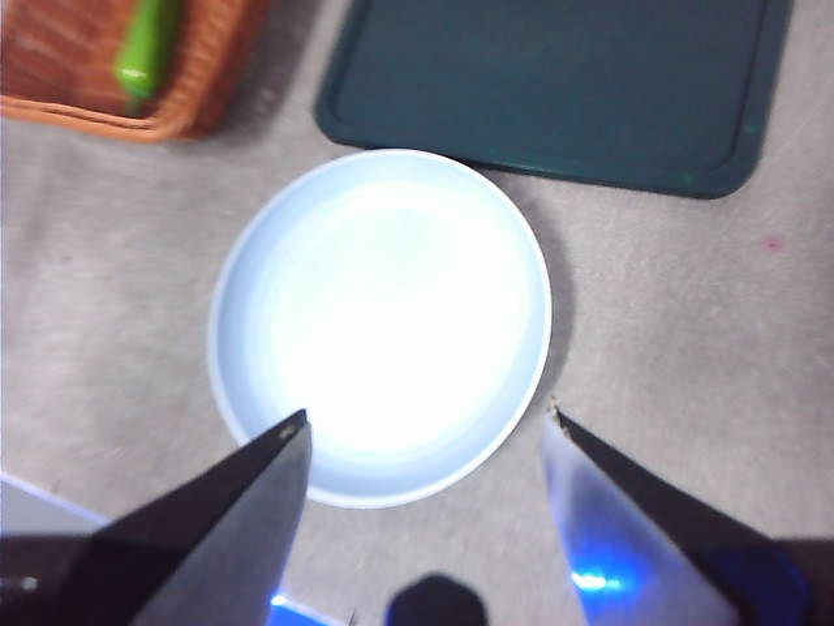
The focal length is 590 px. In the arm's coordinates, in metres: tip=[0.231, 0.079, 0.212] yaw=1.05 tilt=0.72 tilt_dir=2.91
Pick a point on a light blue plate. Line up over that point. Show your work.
Light blue plate: pixel (378, 321)
Where the gripper would land: (520, 483)
Offset right in the image ~ -0.078 m
Offset up in the image ~ 0.091 m
Image right, in the arm's axes = (cos(yaw), sin(yaw)) = (cos(1.05), sin(1.05)) = (0.498, 0.867)
Image up, in the arm's axes = (-sin(yaw), cos(yaw)) = (-0.867, 0.498)
Move = offset right * image right + offset up * image up = -0.078 * (0.498, 0.867) + 0.091 * (-0.867, 0.498) = (-0.118, -0.022) m
Target = tip + move = (0.231, 0.079) + (-0.118, -0.022) = (0.113, 0.057) m
Length of the move = sqrt((-0.118)**2 + (-0.022)**2) = 0.120 m
Lined up to begin with (within 0.02 m)? 0.120 >= 0.02, so no
